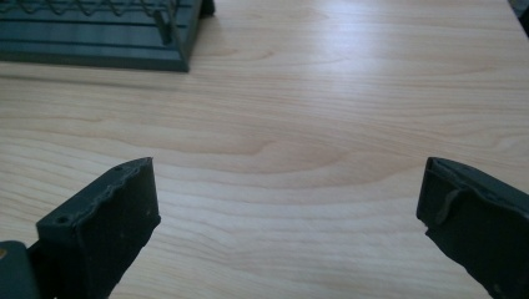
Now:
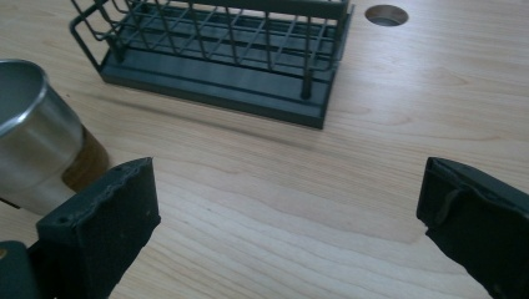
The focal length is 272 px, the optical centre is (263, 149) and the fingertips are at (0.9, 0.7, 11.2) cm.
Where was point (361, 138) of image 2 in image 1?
[224, 75]
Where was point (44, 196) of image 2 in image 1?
out of view
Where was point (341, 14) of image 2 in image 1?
out of view
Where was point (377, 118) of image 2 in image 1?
[242, 56]
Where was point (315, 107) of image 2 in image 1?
[174, 51]
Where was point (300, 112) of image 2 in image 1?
[160, 58]
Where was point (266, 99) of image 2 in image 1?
[129, 50]
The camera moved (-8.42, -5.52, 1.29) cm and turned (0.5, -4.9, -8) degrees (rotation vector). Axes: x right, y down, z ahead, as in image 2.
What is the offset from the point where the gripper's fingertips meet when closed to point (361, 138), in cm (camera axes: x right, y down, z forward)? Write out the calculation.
Same point in image 1: (224, 75)
Lens distortion: small
With the camera's turn undone = (224, 75) rotated by (-0.5, 4.9, 8) degrees = (258, 75)
Parallax in x = 258 - 361 = -103 px
Pixels from centre = 258 - 263 = -5 px
Depth = (focal length * move right - pixels from centre * move ahead) / parallax = (272 * (-8.42) - (-5) * 1.29) / (-103) = (-2290.24 - (-6.45)) / (-103) = -2283.79 / (-103) = 22.2 cm
Right of the camera = (x - centre x) * depth / focal length = (361 - 263) * 22.2 / 272 = 8.0 cm
Down from the camera = (y - centre y) * depth / focal length = (138 - 149) * 22.2 / 272 = -0.9 cm
From the fingertips = (right, down, depth) - fingertips = (8.0, -0.9, 22.2) - (0.9, 0.7, 11.2) = (7.1, -1.6, 11.0) cm
Is that point where the fingertips would close? no
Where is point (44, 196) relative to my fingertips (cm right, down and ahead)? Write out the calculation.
Same point in image 1: out of view, so can't triangulate
Estimated depth ≈ 17.2 cm
Right of the camera ≈ -14.0 cm
Down from the camera ≈ 3.0 cm
From the fingertips = (right, down, depth) - fingertips = (-14.0, 3.0, 17.2) - (0.9, 0.7, 11.2) = (-14.9, 2.3, 6.0) cm
Is that point where the fingertips would close? no
